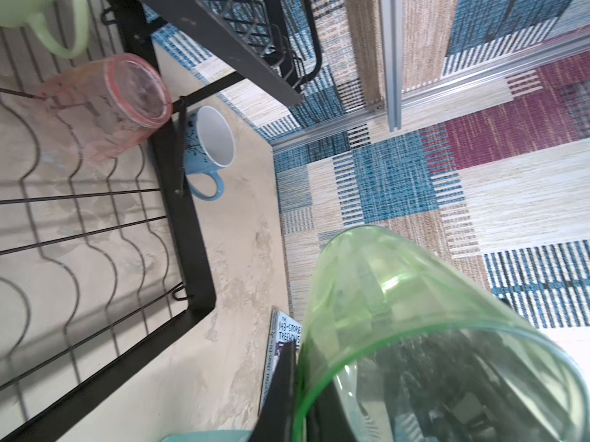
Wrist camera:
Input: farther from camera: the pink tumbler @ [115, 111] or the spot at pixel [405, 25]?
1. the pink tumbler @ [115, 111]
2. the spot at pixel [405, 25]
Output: 2
